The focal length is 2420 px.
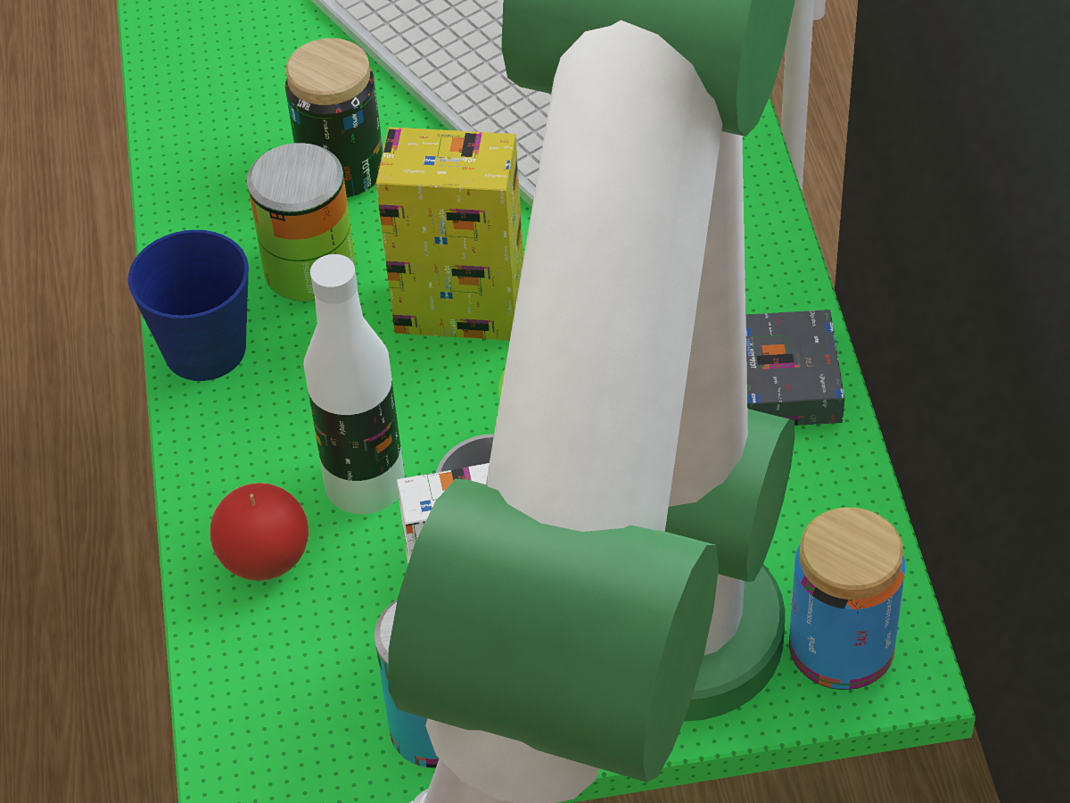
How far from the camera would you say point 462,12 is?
6.925 feet

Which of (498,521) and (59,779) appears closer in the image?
(498,521)

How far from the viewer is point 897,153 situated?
7.695ft

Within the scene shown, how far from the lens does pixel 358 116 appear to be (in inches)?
75.89

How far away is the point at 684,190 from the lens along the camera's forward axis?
1.12 metres

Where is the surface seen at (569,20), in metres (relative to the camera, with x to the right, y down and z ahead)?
(0.016, -0.180, 1.143)

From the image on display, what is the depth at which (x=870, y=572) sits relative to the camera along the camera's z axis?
5.190 feet

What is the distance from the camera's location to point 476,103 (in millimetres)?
2037

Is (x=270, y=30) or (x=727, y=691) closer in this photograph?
(x=727, y=691)

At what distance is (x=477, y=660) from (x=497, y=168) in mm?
789

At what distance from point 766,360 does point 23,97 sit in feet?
4.89

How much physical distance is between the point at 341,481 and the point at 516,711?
731 millimetres

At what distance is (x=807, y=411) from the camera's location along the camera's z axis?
1808 millimetres

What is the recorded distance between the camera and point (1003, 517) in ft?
7.07

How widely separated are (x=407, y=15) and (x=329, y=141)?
0.744 ft

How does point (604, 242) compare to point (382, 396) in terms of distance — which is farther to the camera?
point (382, 396)

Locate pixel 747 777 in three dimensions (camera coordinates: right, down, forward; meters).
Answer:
(0.207, 0.366, 2.355)
